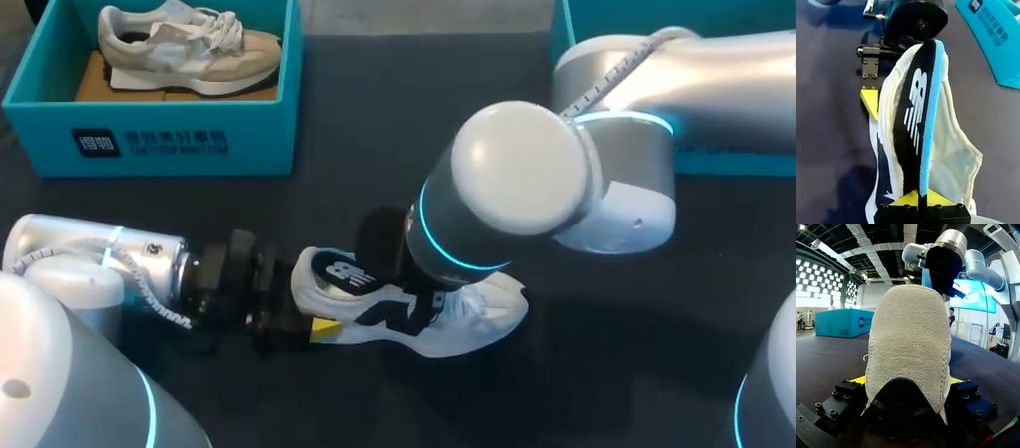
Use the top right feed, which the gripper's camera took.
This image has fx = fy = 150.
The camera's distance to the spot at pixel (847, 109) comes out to 206mm.
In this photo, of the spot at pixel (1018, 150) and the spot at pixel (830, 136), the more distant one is the spot at pixel (1018, 150).
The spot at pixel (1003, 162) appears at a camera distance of 240mm.
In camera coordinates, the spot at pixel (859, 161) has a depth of 184mm.
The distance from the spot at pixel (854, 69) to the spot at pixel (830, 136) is 114mm.
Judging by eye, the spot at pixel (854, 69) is 234mm from the camera.
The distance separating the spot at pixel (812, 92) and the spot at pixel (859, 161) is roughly 130mm.
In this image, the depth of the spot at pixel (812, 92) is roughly 202mm.
